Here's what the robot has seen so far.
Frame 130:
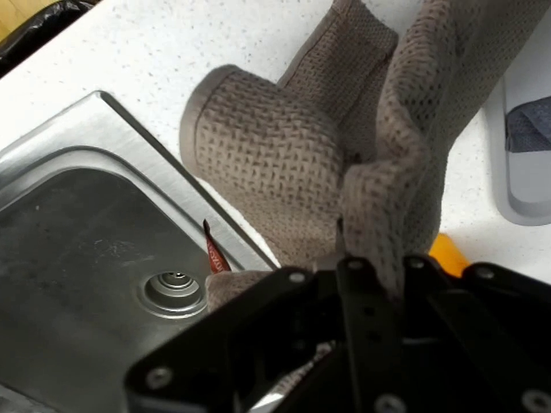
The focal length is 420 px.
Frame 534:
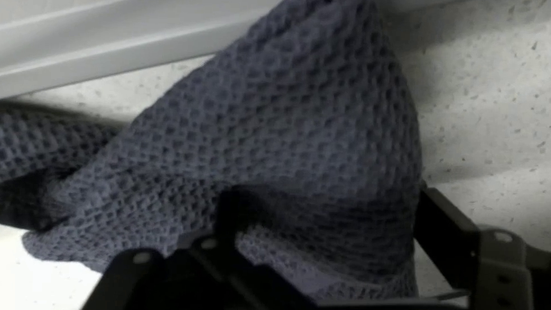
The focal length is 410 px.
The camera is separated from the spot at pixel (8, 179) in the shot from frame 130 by 36.3 centimeters.
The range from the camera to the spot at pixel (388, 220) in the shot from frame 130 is 12.9 centimeters.
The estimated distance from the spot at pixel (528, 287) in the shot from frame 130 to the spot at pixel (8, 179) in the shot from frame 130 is 39.0 centimeters.
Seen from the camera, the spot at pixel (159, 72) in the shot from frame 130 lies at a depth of 32.0 centimeters.
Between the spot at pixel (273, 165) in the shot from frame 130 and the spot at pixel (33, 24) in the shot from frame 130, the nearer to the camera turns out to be the spot at pixel (273, 165) in the shot from frame 130.
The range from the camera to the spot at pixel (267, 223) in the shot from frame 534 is 15.8 centimeters.
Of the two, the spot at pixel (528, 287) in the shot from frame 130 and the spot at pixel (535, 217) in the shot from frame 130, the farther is the spot at pixel (535, 217) in the shot from frame 130.
